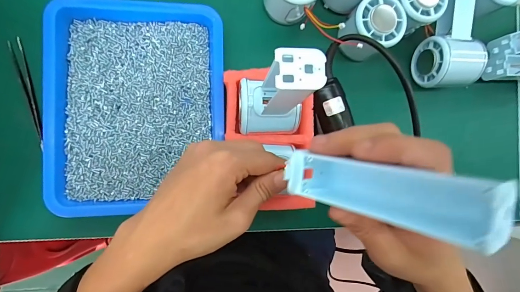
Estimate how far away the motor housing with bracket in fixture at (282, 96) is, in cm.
24.2
